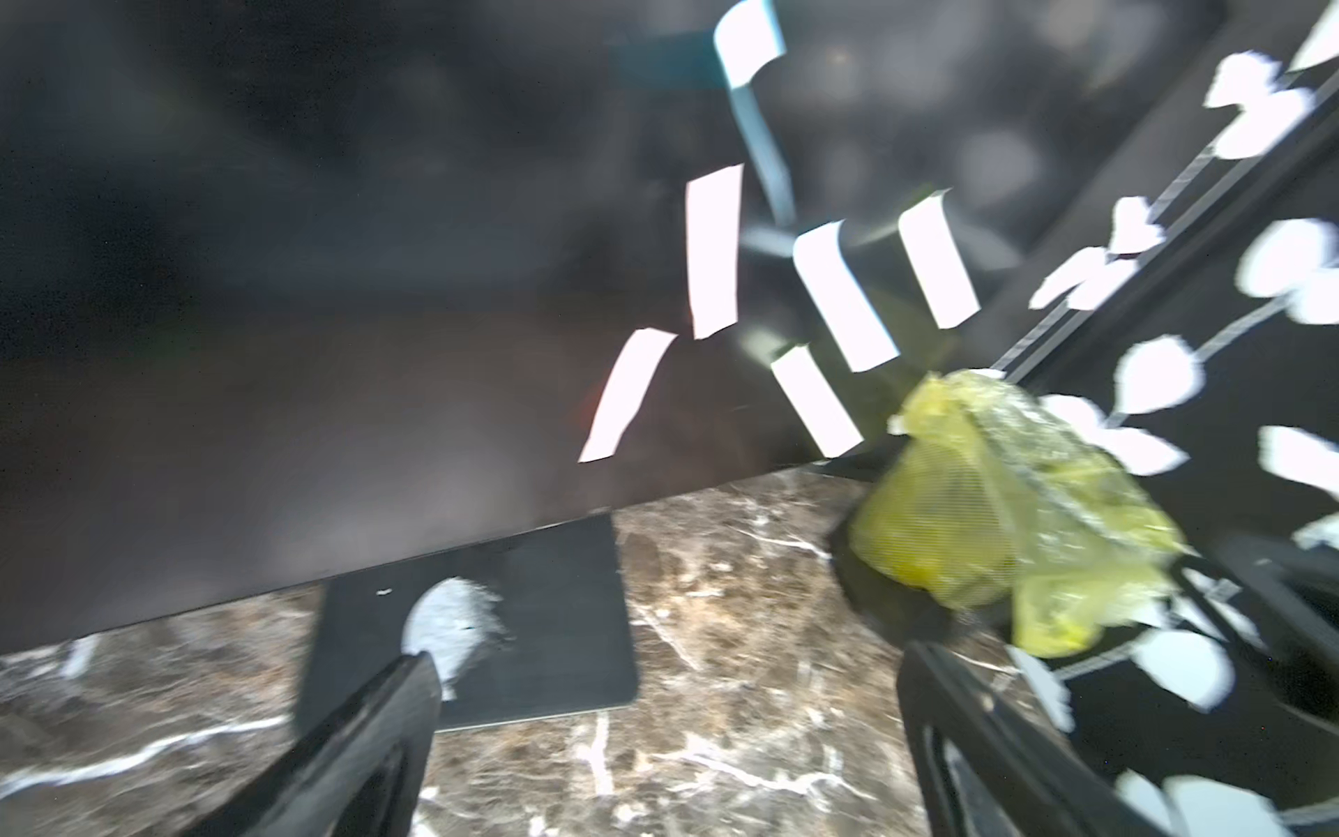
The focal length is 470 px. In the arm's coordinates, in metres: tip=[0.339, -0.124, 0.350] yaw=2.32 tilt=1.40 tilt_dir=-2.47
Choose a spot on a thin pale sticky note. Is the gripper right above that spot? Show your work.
Thin pale sticky note: pixel (644, 350)
Spot straight below the gripper: below the image
Gap right in the image ≈ 0.001 m
Gap up in the image ≈ 0.154 m
Image right, in the arm's axes = (cos(yaw), sin(yaw)) = (cos(2.32), sin(2.32)) = (-0.681, 0.732)
Image up, in the arm's axes = (-sin(yaw), cos(yaw)) = (-0.732, -0.681)
Move = gap right × image right + gap up × image up = 0.001 × (-0.681, 0.732) + 0.154 × (-0.732, -0.681) = (-0.113, -0.104) m
Target = tip + move = (0.339, -0.124) + (-0.113, -0.104) = (0.226, -0.228) m
Length of the move = √((-0.113)² + (-0.104)²) = 0.154 m
Lined up (within 0.02 m)? 0.154 ≥ 0.02, so no
